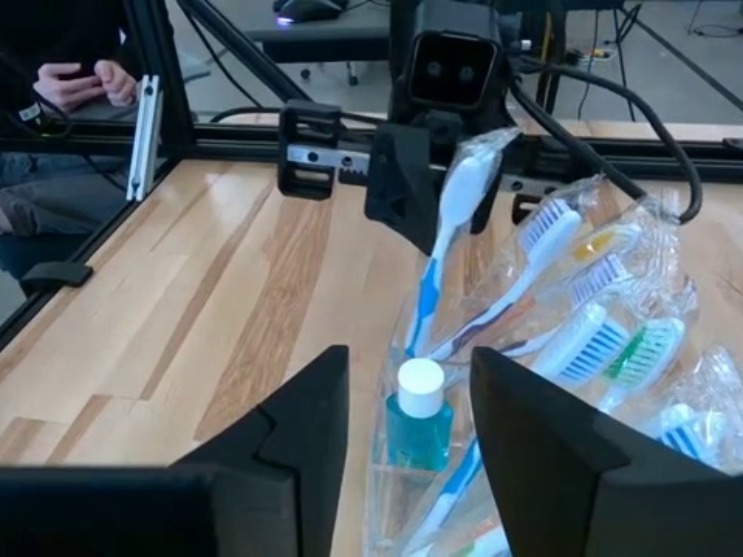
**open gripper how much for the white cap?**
About 0.021 meters.

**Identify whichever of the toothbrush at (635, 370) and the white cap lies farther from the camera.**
The white cap, I'd say.

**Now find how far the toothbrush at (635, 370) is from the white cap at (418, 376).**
It's about 0.101 meters.

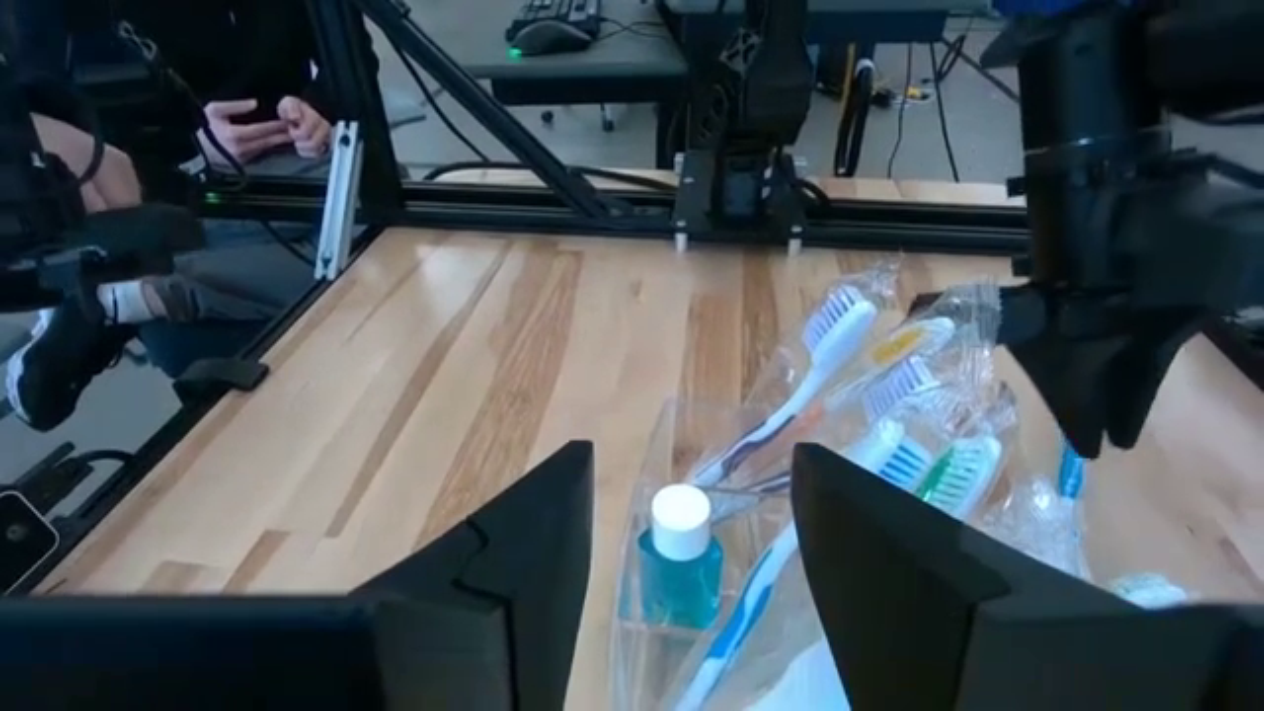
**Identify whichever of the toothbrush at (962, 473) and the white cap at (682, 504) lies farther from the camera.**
The white cap, I'd say.

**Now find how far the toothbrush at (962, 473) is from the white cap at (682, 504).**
It's about 0.106 meters.

